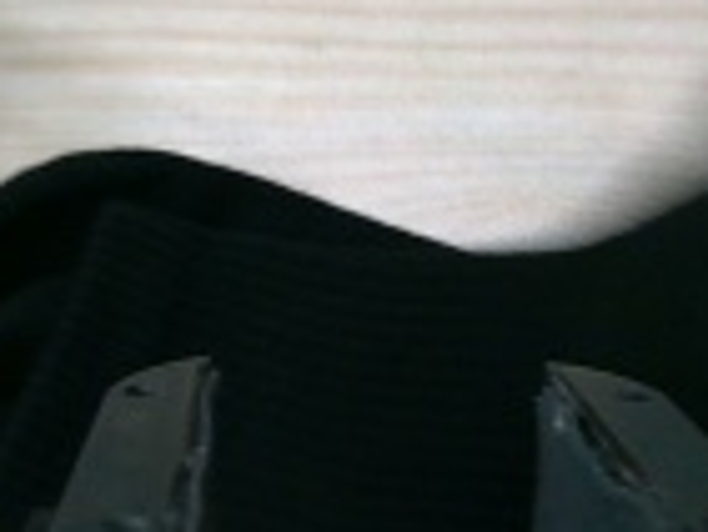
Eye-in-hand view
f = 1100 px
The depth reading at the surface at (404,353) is 19 centimetres.
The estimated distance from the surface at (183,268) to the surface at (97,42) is 7 centimetres.
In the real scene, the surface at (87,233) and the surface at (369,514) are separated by 8 centimetres, point to point.
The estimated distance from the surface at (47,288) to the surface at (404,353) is 7 centimetres.
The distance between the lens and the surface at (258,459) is 19 centimetres.
